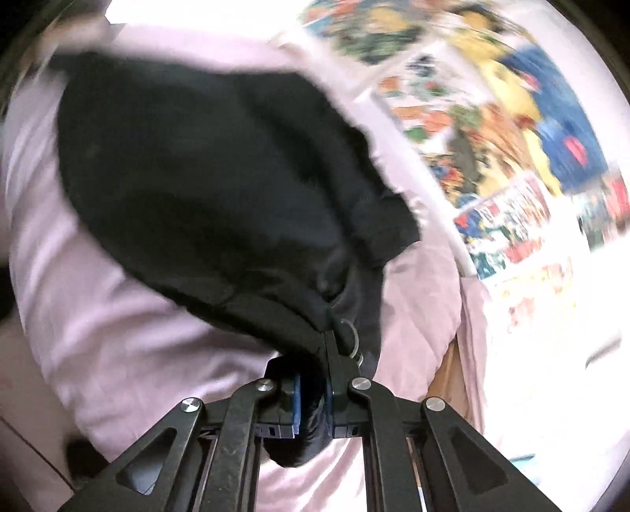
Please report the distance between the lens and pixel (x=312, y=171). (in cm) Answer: Somewhere near 36.5 cm.
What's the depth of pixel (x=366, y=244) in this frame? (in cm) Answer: Estimated at 38.8 cm.
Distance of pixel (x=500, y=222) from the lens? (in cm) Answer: Close to 62.3 cm.
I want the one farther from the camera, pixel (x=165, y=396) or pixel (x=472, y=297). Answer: Pixel (x=472, y=297) is farther.
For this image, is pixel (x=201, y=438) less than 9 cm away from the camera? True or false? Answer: true
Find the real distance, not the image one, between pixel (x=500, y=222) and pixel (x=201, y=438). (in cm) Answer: About 90.1 cm.
